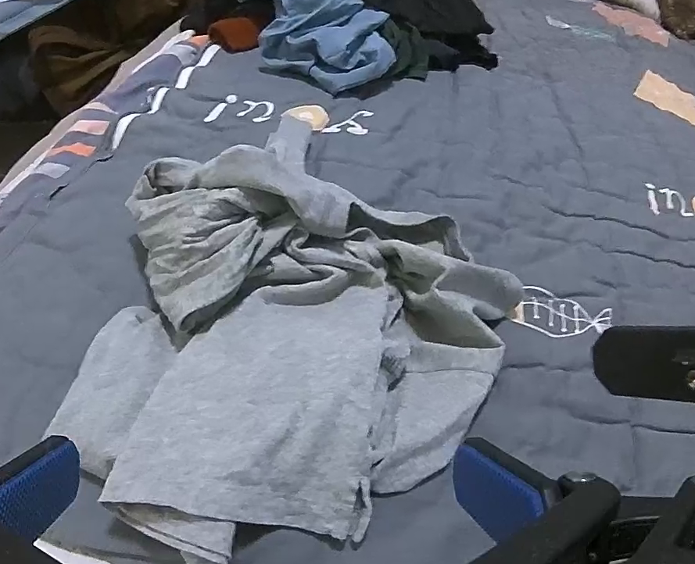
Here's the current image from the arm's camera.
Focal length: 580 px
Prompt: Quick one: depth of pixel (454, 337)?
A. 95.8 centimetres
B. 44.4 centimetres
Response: B.

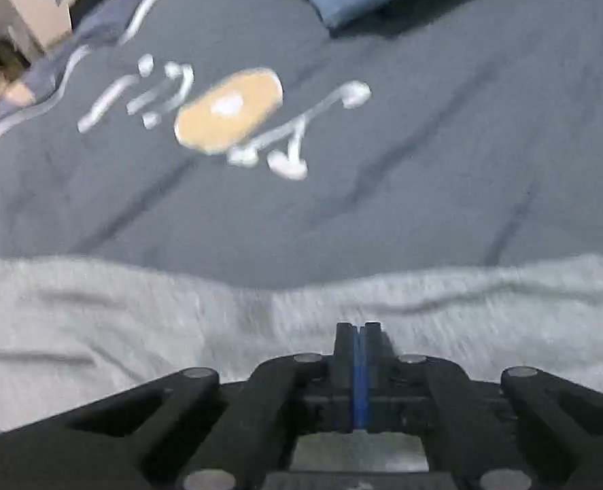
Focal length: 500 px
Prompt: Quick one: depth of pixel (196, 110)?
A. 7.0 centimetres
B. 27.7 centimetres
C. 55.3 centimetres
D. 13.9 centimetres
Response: B.

